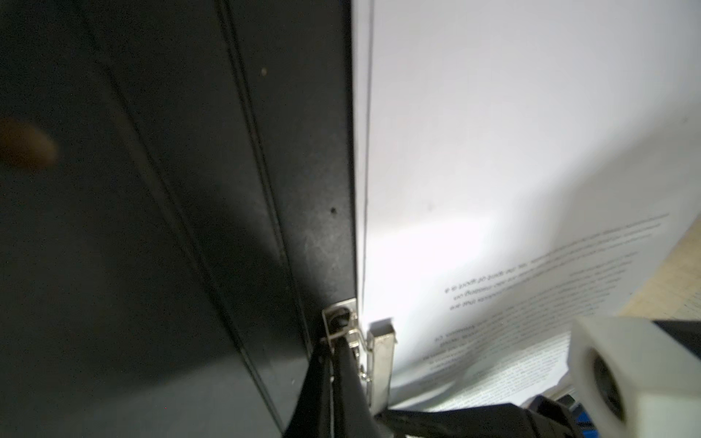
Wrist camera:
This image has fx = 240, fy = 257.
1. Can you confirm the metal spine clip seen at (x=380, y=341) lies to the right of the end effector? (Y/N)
Y
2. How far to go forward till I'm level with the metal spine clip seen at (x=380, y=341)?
Around 0.6 cm
